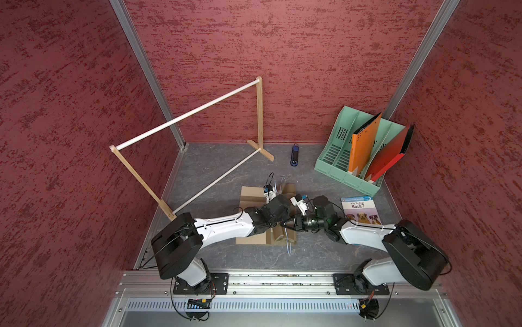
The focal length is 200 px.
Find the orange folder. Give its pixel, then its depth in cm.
(362, 142), 87.2 cm
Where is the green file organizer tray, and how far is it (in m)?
(333, 159), 1.151 m
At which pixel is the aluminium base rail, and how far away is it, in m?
(319, 285), 0.766 m
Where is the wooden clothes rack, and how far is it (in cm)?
(171, 214), 89.6 cm
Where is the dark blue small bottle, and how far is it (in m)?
(294, 161), 1.120 m
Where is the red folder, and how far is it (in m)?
(404, 137), 0.836 m
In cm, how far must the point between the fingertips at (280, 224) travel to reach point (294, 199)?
11.8
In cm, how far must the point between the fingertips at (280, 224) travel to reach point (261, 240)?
12.2
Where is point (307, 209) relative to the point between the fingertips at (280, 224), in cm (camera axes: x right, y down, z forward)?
10.6, -6.4, -1.5
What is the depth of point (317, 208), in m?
0.702
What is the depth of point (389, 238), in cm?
46.7
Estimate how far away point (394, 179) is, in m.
1.053
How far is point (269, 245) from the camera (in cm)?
84.6
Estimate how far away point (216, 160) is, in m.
1.154
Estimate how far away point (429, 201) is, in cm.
82.5
